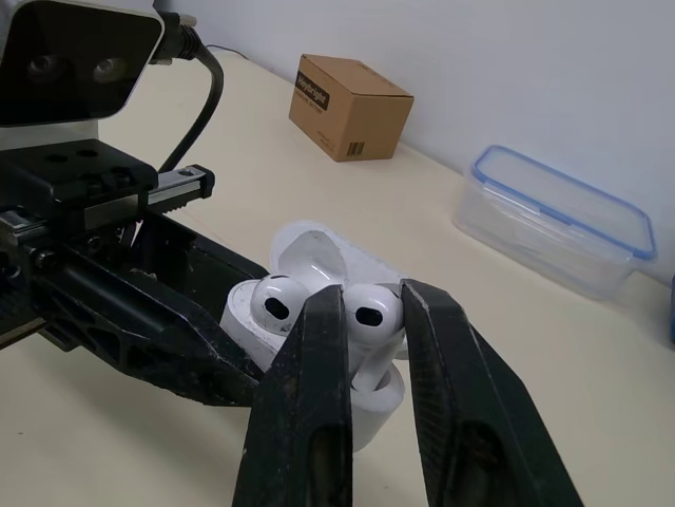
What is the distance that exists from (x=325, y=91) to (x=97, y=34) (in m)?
0.475

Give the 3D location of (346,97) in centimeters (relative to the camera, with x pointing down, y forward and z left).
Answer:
(-20.0, 52.5, -1.0)

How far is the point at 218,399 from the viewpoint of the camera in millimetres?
108

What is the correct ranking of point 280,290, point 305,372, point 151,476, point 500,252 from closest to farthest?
point 305,372
point 280,290
point 151,476
point 500,252

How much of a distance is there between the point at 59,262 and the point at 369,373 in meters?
0.091

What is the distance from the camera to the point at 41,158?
0.122m

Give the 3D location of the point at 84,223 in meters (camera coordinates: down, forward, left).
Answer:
(-0.009, 0.120, 0.075)

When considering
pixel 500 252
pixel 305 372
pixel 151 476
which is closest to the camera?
pixel 305 372

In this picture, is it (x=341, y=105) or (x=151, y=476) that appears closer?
(x=151, y=476)

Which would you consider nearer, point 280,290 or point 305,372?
point 305,372

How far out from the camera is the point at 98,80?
123 mm

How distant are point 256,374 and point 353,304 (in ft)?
0.105

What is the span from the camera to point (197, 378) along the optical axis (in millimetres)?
105

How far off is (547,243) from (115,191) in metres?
0.457

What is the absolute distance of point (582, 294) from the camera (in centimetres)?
47.5

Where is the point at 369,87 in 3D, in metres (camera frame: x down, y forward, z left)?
(-0.226, 0.556, -0.042)

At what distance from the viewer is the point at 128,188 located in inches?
5.17

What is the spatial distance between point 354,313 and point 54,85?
10.4 centimetres

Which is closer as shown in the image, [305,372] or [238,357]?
[305,372]

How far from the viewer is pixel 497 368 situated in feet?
0.219

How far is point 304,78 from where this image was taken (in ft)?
1.922

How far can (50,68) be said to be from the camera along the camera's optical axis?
0.108 metres
